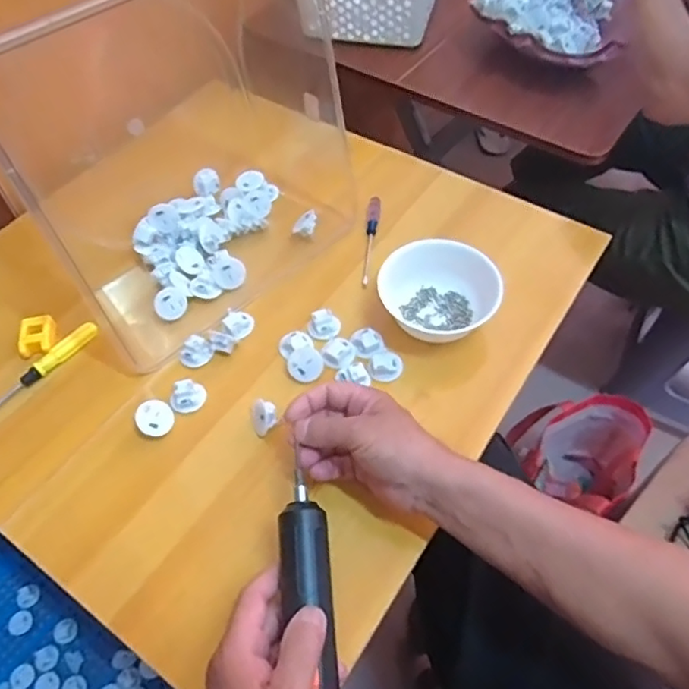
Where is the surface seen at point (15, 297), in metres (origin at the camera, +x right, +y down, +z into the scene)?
(-0.353, -0.050, 0.647)

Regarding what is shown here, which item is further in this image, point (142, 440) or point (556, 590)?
point (142, 440)

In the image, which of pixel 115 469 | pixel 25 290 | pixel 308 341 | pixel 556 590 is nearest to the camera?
pixel 556 590

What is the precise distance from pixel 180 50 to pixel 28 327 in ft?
1.017

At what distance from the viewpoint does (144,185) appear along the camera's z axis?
705 millimetres

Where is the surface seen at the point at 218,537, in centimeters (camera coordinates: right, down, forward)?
(-10.2, 15.7, 48.8)

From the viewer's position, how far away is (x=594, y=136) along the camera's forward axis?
815 millimetres

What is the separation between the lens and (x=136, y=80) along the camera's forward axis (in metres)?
0.579

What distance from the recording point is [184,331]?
61.3 centimetres

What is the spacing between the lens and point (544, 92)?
33.35 inches

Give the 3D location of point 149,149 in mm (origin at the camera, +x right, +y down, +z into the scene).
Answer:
(-228, -228, 702)

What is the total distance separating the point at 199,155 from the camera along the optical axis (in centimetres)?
71.5

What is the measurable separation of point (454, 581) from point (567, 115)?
64.2 centimetres

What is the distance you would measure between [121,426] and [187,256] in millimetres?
201

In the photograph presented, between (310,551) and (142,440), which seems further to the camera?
(142,440)

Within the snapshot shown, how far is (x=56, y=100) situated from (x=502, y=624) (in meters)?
0.606

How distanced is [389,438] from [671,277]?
1.825ft

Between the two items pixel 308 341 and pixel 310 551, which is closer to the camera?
pixel 310 551

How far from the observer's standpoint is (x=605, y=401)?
877 millimetres

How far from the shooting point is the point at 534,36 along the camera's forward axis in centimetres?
73.5

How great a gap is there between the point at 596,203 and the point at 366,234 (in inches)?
16.58

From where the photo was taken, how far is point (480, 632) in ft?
1.738

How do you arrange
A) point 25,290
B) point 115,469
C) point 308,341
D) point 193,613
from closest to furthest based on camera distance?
point 193,613
point 115,469
point 308,341
point 25,290
